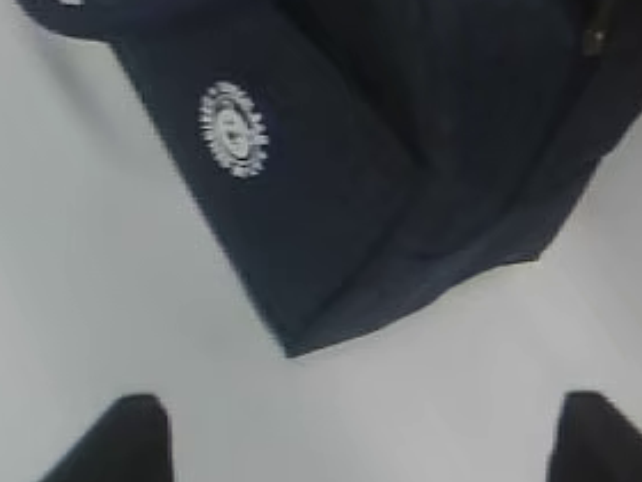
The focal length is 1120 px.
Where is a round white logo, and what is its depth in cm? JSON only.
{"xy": [232, 127], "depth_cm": 37.3}
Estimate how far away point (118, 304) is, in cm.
42.9
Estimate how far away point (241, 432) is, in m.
0.417
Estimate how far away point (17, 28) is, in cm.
46.8
